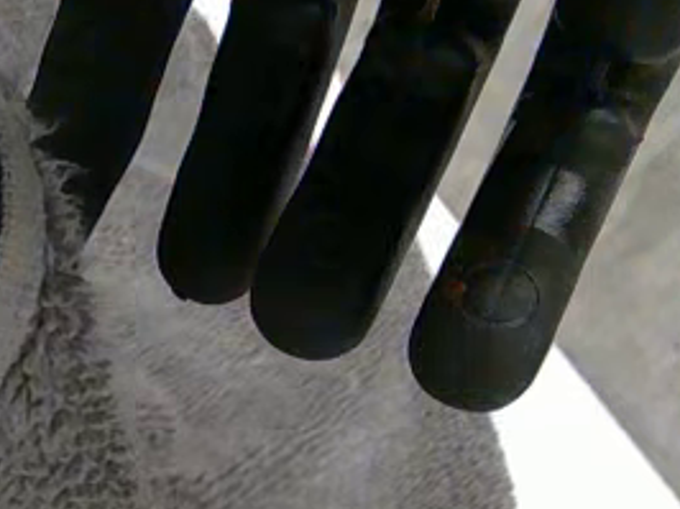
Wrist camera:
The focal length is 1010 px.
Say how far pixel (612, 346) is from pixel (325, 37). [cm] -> 56.1 cm
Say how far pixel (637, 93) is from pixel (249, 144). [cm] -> 4.8 cm
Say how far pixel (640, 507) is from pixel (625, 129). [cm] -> 47.7 cm
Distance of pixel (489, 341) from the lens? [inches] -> 4.9 in
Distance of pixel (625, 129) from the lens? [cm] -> 12.9 cm
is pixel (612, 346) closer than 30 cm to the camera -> No
